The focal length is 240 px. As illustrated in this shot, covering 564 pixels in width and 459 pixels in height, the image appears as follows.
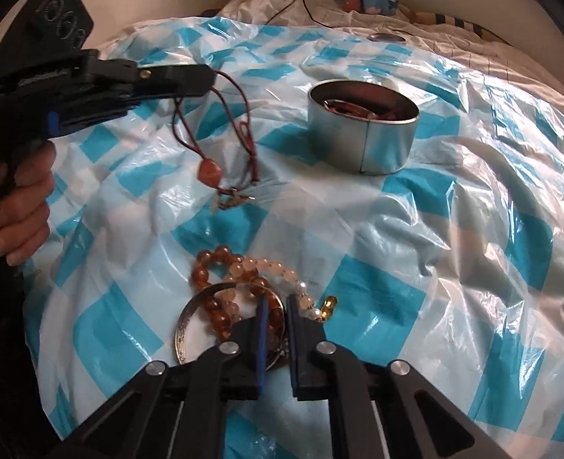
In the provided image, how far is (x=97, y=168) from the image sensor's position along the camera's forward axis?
0.259m

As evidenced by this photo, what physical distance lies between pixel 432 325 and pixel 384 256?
5.1cm

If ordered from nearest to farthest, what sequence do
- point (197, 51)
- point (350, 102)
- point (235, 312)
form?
point (235, 312)
point (350, 102)
point (197, 51)

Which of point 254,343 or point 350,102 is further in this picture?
point 350,102

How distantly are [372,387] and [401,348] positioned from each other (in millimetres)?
53

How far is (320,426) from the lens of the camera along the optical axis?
8.1 cm

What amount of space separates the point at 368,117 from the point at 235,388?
0.237 m

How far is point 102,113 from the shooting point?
4.35 inches

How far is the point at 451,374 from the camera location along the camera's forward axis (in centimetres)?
8.2

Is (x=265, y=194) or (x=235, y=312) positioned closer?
(x=235, y=312)

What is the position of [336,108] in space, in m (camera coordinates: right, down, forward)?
(0.054, -0.121, 0.209)

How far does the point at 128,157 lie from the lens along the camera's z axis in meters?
0.221

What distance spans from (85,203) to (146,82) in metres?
0.232

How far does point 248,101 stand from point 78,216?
250 millimetres

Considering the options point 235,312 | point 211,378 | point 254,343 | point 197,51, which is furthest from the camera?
point 197,51

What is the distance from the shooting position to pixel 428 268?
12.3 cm

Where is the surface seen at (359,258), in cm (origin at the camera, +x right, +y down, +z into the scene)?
(4.7, 1.7, 13.7)

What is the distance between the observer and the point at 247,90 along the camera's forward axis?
0.248 m

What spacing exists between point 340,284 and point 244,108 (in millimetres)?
211

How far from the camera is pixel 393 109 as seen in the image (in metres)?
0.190

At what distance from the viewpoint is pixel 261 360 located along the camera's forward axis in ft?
0.233

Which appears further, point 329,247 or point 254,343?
point 329,247

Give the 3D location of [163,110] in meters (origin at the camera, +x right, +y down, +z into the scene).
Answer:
(-0.193, -0.200, 0.321)
